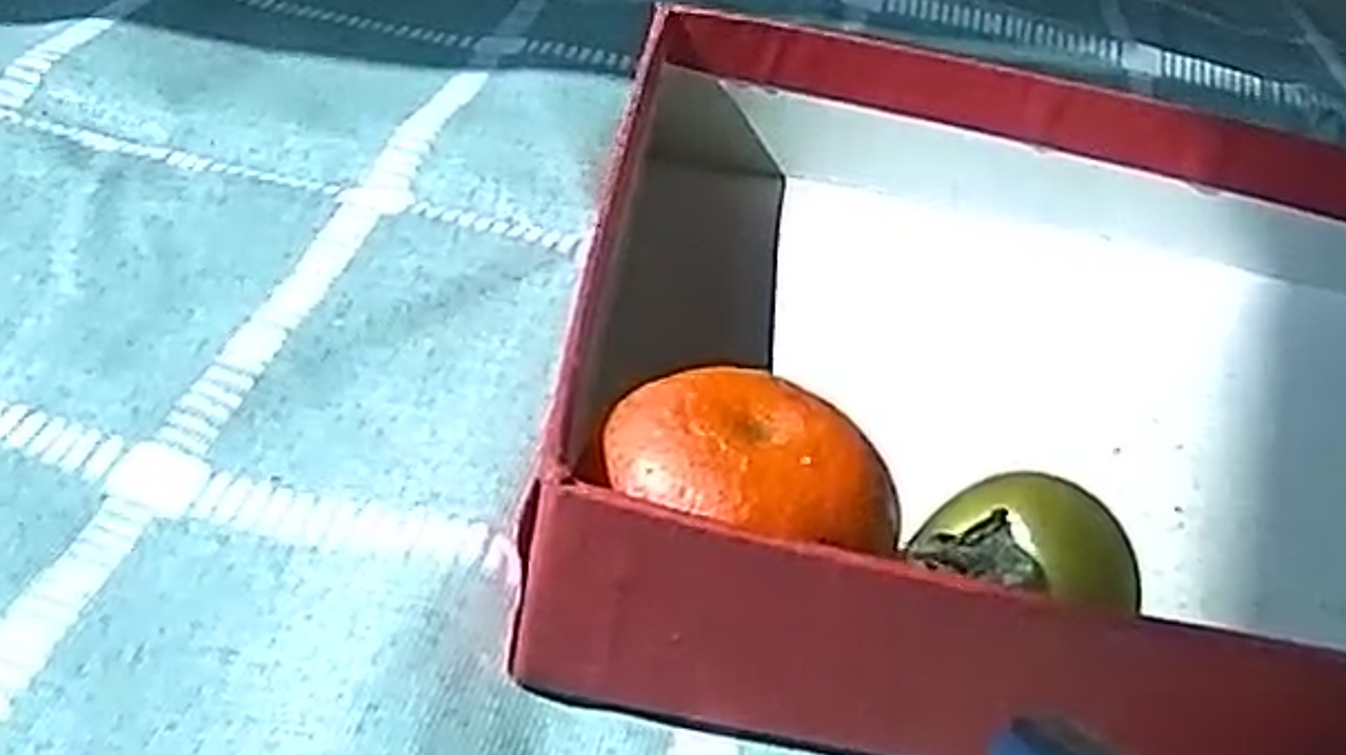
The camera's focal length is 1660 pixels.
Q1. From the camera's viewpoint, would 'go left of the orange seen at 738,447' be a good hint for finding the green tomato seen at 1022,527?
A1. no

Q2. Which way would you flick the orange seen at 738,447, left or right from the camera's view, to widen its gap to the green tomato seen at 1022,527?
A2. left

